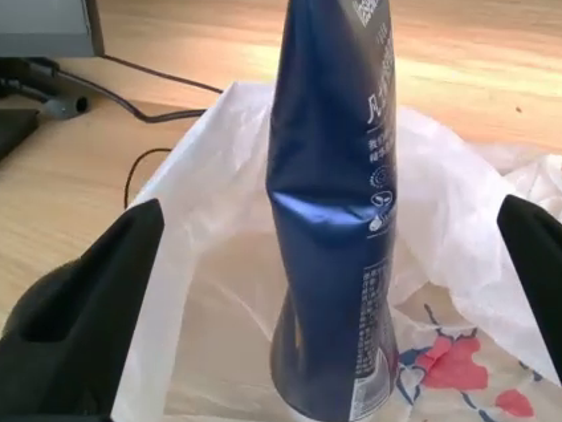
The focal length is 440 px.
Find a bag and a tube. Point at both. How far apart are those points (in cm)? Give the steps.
Bag: pixel (211, 163), depth ≈ 18.1 cm
Tube: pixel (334, 243), depth ≈ 11.1 cm
Offset in the image plane ≈ 5.5 cm
Depth offset = 18.1 − 11.1 = 7.0 cm
Straight-line distance = √(offset in the image plane² + depth offset²) = √(5.5² + 7.0²) = 8.9 cm
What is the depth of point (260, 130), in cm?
19.6
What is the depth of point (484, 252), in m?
0.241
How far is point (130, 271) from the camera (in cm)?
9.8
